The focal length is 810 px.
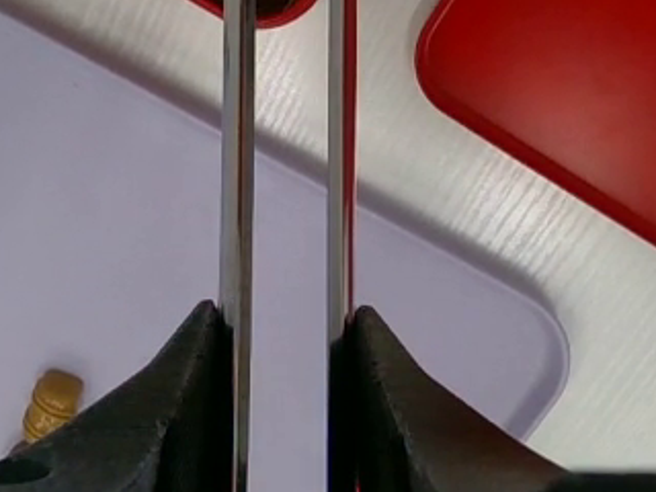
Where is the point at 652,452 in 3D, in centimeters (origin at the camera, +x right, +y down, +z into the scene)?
(13.7, 8.7, 34.3)

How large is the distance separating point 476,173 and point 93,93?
14.8cm

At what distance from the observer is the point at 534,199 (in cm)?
30.6

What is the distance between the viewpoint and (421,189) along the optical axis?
1.008ft

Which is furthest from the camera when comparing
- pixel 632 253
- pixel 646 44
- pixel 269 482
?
pixel 269 482

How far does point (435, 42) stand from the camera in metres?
0.285

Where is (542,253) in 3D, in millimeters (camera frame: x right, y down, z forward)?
(83, 3, 314)

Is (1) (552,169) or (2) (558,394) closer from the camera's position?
(1) (552,169)

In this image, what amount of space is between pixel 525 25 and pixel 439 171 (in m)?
0.061

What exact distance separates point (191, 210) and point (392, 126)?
0.278 ft

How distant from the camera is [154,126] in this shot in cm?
30.3

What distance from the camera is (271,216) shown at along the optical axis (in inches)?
12.34

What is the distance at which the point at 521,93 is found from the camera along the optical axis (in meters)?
0.290

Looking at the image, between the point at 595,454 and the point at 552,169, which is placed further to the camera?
the point at 595,454

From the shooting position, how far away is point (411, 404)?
0.099 metres

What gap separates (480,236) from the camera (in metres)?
0.313

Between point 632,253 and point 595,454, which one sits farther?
point 595,454

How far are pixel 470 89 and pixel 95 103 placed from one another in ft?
0.459

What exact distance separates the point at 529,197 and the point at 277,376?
0.126 m

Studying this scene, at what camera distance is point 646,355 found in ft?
1.074

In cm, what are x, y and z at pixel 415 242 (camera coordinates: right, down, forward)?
(3.4, -0.1, 31.4)

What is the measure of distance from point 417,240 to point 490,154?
0.140ft

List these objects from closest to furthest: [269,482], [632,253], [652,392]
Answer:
[632,253] → [652,392] → [269,482]
